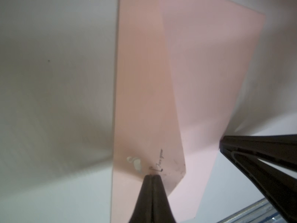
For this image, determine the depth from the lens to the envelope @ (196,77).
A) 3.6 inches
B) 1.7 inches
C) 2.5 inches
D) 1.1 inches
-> A
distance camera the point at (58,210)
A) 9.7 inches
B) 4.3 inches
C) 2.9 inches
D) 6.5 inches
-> B
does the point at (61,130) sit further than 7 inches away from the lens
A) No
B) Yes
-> A
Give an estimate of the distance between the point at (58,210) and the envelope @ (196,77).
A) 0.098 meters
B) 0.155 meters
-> B
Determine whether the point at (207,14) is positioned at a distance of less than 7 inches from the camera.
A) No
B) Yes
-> B
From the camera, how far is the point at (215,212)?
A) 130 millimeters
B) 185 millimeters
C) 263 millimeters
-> B
